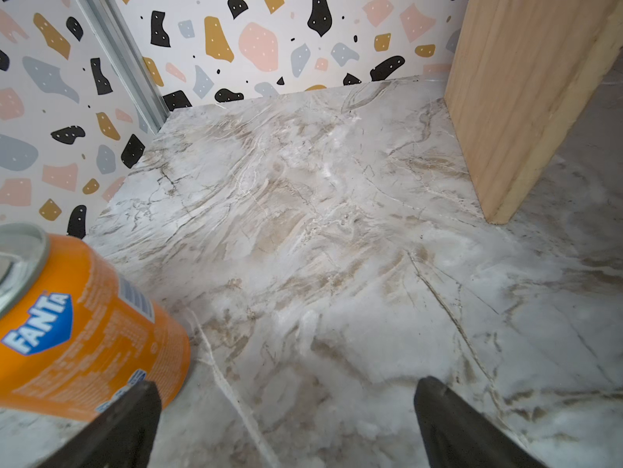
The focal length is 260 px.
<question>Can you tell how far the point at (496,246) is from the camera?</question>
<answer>Around 208mm</answer>
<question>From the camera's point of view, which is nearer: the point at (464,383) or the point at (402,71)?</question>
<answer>The point at (464,383)</answer>
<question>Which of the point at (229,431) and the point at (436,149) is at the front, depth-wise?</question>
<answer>The point at (229,431)</answer>
